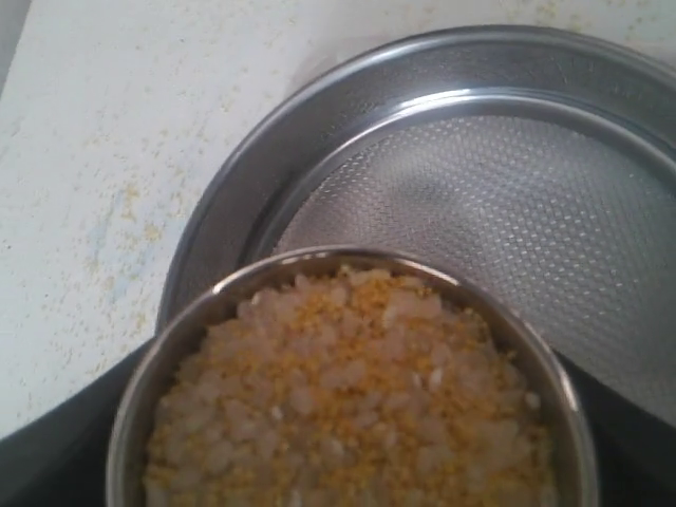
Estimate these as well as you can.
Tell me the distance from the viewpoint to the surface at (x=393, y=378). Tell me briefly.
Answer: Along the camera's viewing axis, the surface at (x=393, y=378) is 8.3 cm out.
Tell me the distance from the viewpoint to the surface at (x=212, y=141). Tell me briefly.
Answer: Along the camera's viewing axis, the surface at (x=212, y=141) is 30.2 cm out.
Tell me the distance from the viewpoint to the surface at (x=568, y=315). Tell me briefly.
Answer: Along the camera's viewing axis, the surface at (x=568, y=315) is 17.9 cm out.
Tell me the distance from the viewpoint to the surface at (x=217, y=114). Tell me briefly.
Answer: Along the camera's viewing axis, the surface at (x=217, y=114) is 30.5 cm out.
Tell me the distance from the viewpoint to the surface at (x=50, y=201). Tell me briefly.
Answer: Along the camera's viewing axis, the surface at (x=50, y=201) is 36.5 cm out.
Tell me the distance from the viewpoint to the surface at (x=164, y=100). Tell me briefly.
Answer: Along the camera's viewing axis, the surface at (x=164, y=100) is 33.3 cm out.
